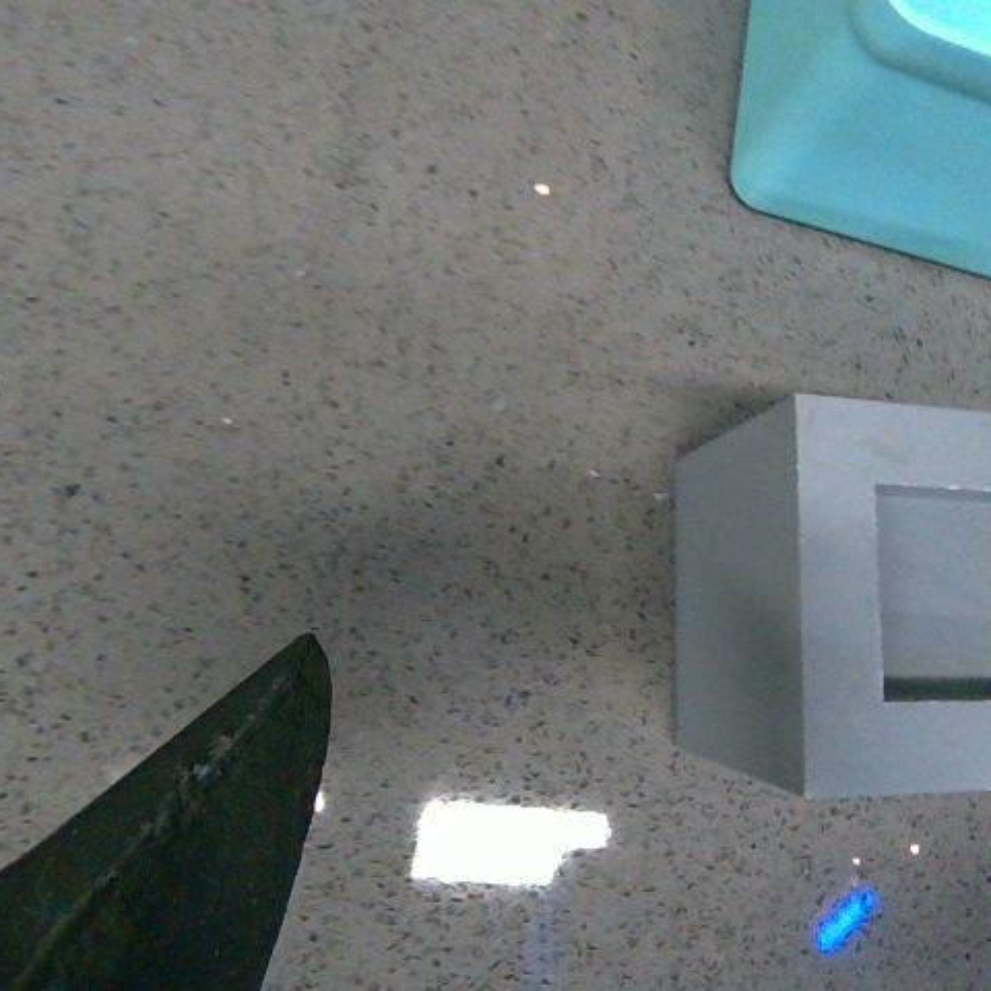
Prompt: In this wrist-cam shot, is the square-recess cube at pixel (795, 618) right of the fingers?
[a] No [b] Yes
Response: b

Prompt: How far forward along the tool axis does the square-recess cube sit relative to the gripper's fingertips?
[a] 14.2 centimetres [b] 6.7 centimetres
Response: b

